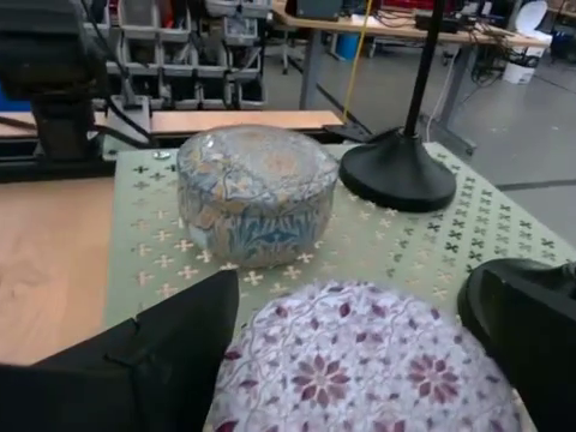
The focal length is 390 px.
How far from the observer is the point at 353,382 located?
0.07m

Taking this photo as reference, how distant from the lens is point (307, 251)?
0.16 meters

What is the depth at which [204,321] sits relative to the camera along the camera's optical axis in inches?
3.36

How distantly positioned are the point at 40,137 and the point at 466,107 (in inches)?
145.51

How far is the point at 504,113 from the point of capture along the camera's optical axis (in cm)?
340.9

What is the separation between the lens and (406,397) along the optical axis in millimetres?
69

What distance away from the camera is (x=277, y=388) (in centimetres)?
7.1

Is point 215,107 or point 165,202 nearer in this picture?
point 165,202

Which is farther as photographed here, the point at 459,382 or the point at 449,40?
the point at 449,40

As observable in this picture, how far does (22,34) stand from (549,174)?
2.91m

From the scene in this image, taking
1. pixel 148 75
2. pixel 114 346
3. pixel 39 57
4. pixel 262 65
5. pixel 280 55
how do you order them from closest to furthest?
1. pixel 114 346
2. pixel 39 57
3. pixel 148 75
4. pixel 262 65
5. pixel 280 55

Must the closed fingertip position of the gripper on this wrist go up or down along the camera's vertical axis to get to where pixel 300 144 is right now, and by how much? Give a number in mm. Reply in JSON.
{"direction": "up", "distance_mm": 47}

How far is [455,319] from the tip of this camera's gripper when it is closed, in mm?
56

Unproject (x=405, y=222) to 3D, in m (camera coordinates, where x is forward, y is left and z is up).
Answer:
(0.187, -0.058, -0.003)

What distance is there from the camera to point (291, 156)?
0.473 feet

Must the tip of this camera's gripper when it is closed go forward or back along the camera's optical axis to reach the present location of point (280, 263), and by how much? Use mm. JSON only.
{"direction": "forward", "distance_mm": 42}

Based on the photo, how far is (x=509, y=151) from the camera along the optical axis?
271.9cm

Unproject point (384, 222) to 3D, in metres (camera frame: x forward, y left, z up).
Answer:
(0.185, -0.047, -0.003)

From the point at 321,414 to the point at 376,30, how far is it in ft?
7.21

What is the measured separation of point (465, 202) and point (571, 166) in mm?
3100

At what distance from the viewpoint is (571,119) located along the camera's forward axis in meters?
3.47

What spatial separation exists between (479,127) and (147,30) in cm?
251.9

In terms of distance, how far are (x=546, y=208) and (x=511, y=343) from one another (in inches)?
99.02

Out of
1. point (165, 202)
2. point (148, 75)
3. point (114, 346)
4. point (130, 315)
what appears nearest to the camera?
point (114, 346)

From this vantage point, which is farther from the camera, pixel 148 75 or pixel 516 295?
pixel 148 75

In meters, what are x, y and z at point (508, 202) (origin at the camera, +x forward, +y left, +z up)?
(0.211, -0.126, 0.008)

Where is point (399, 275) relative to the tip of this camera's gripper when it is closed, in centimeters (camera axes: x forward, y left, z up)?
(4.8, -2.6, -0.5)
